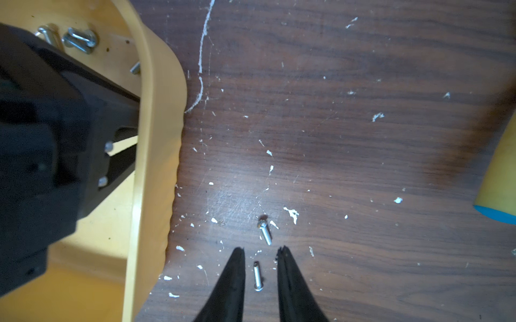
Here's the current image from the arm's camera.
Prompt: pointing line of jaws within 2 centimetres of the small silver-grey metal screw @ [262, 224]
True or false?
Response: false

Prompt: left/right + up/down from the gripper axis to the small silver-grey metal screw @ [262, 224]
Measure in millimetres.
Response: 3 to the right; 38 down

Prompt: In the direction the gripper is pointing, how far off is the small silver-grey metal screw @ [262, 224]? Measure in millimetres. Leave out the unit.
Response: 63

